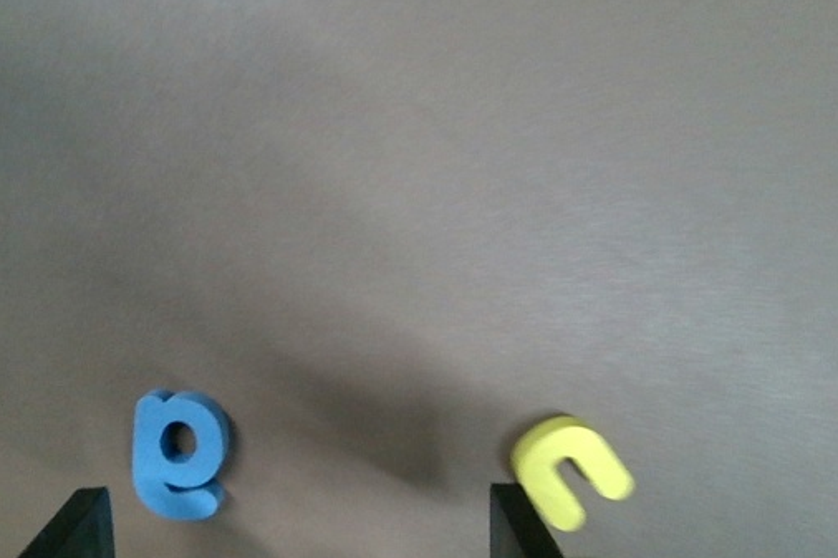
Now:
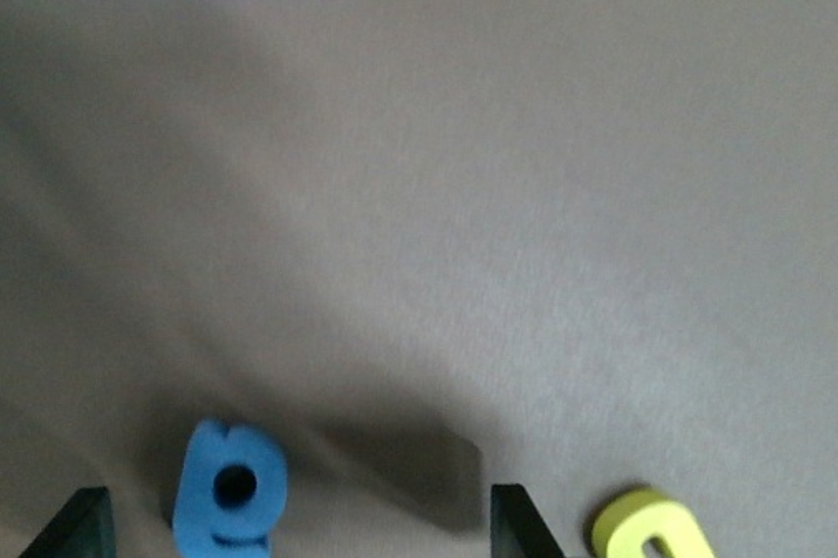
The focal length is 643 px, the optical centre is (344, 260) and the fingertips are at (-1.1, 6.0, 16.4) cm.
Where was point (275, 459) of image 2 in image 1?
[212, 418]
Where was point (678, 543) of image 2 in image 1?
[590, 464]
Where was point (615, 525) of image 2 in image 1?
[529, 450]
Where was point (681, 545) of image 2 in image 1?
[593, 466]
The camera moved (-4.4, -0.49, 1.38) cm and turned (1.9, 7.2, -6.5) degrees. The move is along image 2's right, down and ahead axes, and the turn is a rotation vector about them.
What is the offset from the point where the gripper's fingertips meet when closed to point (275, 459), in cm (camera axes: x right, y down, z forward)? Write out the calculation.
Same point in image 1: (212, 418)
Lens distortion: small
Corrected for the turn = (212, 418) rotated by (-1.9, -7.2, 6.5) degrees = (104, 426)
Disparity in x = 104 - 275 = -171 px
Pixels from centre = 104 - 344 = -240 px
Depth = (focal length * move right - pixels from centre * move ahead) / disparity = (643 * (-4.4) - (-240) * 1.38) / (-171) = (-2829.2 - (-331.2)) / (-171) = -2498 / (-171) = 14.6 cm
Right of the camera = (x - centre x) * depth / focal length = (275 - 344) * 14.6 / 643 = -1.6 cm
Down from the camera = (y - centre y) * depth / focal length = (459 - 260) * 14.6 / 643 = 4.5 cm
From the fingertips = (right, down, depth) - fingertips = (-1.6, 4.5, 14.6) - (-1.1, 6.0, 16.4) = (-0.5, -1.5, -1.8) cm
Would closing now pinch that exact spot? maybe
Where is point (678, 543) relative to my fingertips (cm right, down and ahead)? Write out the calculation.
Same point in image 1: (590, 464)
Lens distortion: small
Corrected for the turn = (590, 464) rotated by (-1.9, -7.2, 6.5) degrees = (479, 501)
Disparity in x = 479 - 678 = -199 px
Pixels from centre = 479 - 344 = 135 px
Depth = (focal length * move right - pixels from centre * move ahead) / disparity = (643 * (-4.4) - 135 * 1.38) / (-199) = (-2829.2 - 186.3) / (-199) = -3015.5 / (-199) = 15.2 cm
Right of the camera ≈ 8.0 cm
Down from the camera ≈ 6.8 cm
From the fingertips = (right, down, depth) - fingertips = (8.0, 6.8, 15.2) - (-1.1, 6.0, 16.4) = (9.1, 0.8, -1.2) cm
Would closing now pinch that exact spot? no
